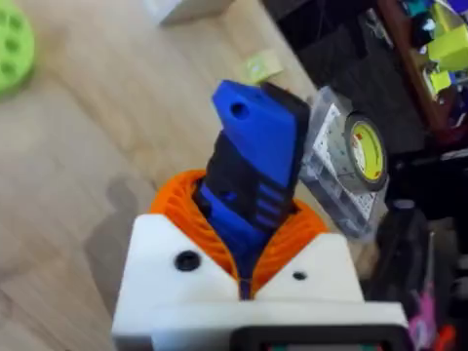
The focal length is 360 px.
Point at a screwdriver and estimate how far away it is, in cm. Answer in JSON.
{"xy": [253, 175], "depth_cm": 15.3}
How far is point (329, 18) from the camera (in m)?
1.331
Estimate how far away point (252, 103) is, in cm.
16.9
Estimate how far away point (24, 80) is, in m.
0.264
